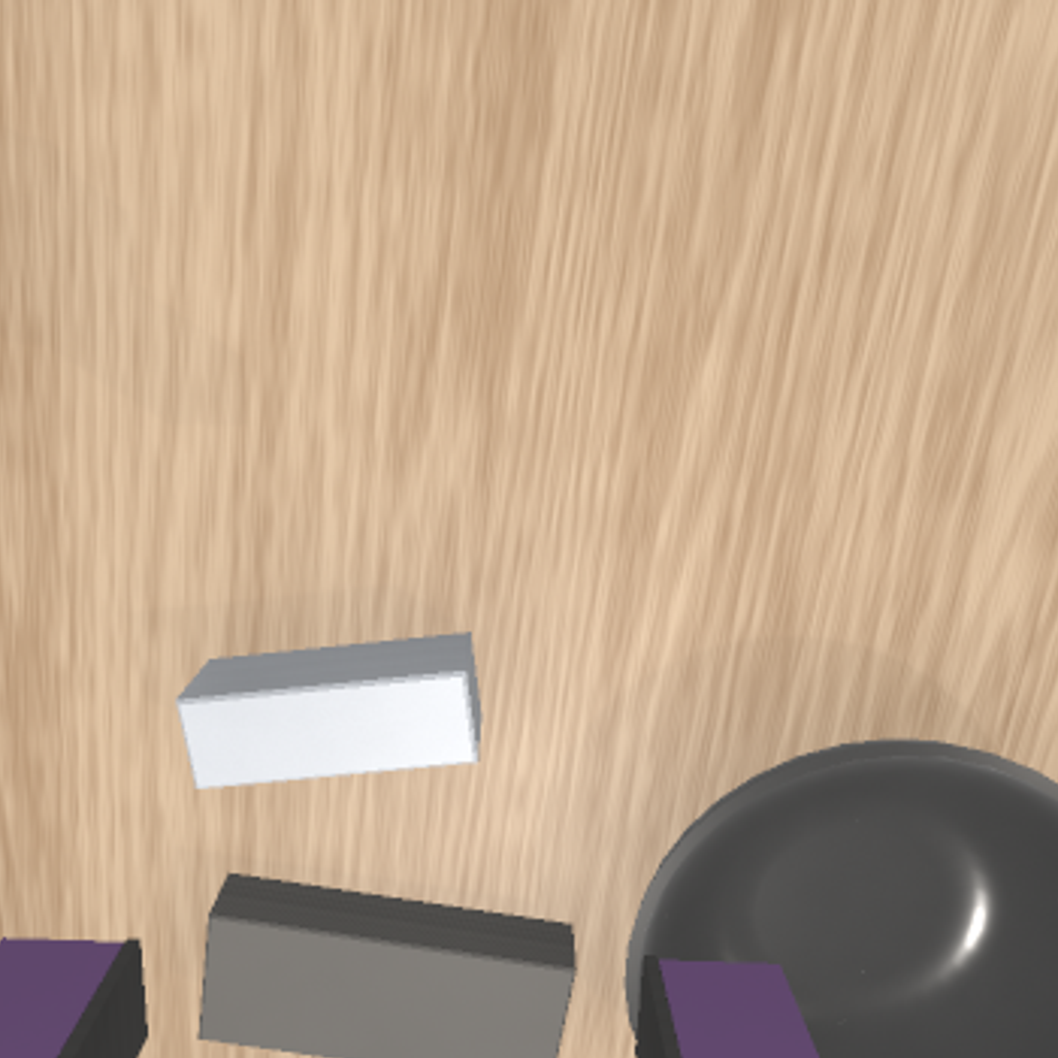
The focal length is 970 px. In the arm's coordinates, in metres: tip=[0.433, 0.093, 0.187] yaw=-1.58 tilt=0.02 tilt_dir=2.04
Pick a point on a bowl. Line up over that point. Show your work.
Bowl: pixel (917, 932)
Going straight down, the gripper lands at: (446, 683)
Offset right in the image ≈ 0.119 m
Offset up in the image ≈ -0.072 m
Image right, in the arm's axes = (cos(yaw), sin(yaw)) = (cos(-1.58), sin(-1.58)) = (-0.009, -1.000)
Image up, in the arm's axes = (-sin(yaw), cos(yaw)) = (1.000, -0.009)
Move = offset right · image right + offset up · image up = 0.119 · (-0.009, -1.000) + (-0.072) · (1.000, -0.009) = (-0.073, -0.118) m
Target = tip + move = (0.433, 0.093) + (-0.073, -0.118) = (0.360, -0.025) m
Length of the move = √((-0.073)² + (-0.118)²) = 0.139 m
Lined up before the move (within 0.02 m)? 0.139 ≥ 0.02, so no
